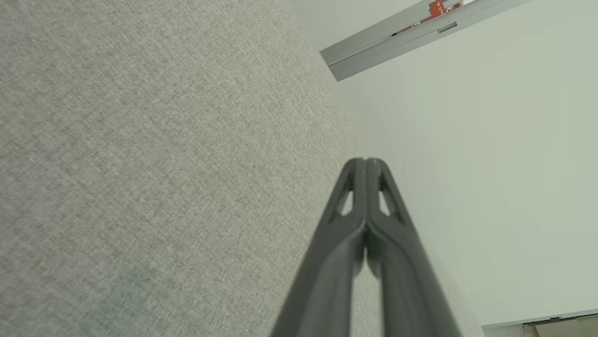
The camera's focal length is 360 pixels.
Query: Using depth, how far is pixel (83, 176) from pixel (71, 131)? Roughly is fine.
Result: 2 cm
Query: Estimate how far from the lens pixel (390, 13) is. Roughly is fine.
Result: 60 cm
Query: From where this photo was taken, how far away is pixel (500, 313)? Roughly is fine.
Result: 103 cm
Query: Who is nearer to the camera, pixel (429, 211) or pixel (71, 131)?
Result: Pixel (71, 131)
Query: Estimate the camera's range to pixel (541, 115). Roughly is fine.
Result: 63 cm
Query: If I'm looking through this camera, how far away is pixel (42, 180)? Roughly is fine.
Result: 14 cm
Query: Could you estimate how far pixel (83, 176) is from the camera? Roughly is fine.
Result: 15 cm
